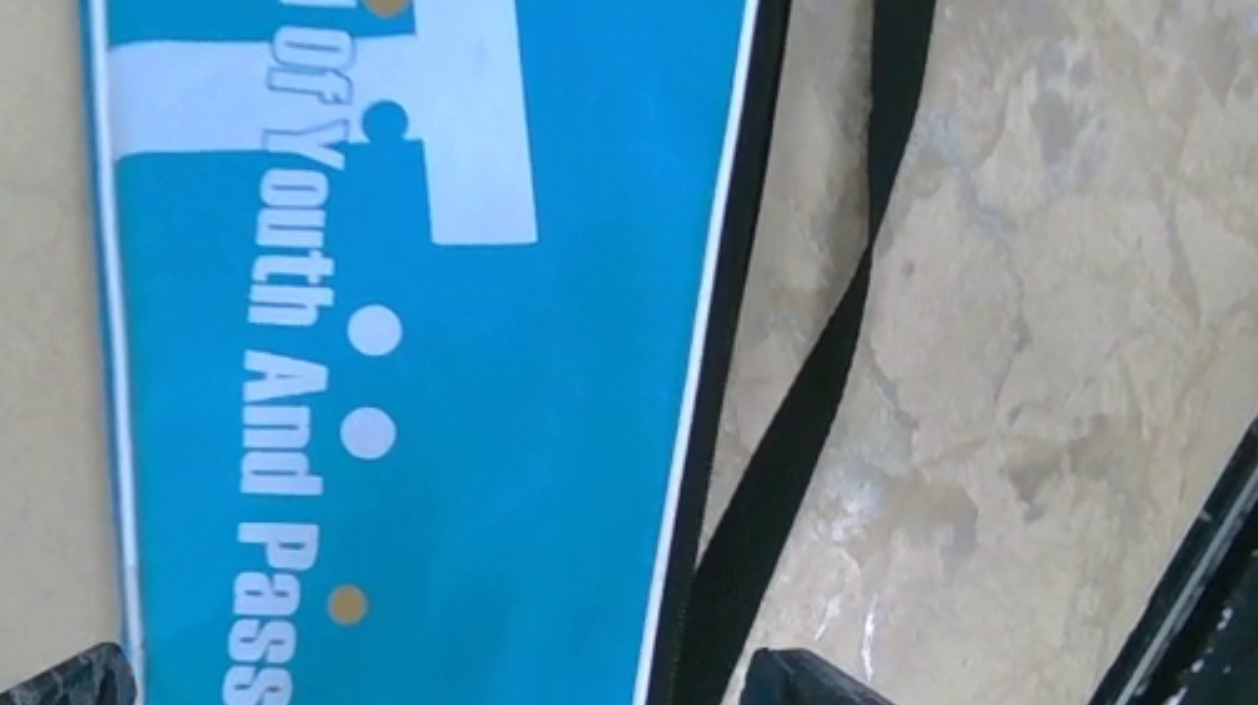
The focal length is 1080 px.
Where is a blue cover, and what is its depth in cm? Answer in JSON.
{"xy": [416, 68], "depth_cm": 26.0}
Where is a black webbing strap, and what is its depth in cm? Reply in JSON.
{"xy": [739, 558], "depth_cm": 28.2}
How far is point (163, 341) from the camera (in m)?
0.246
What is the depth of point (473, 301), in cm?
24.9
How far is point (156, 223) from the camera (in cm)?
24.9
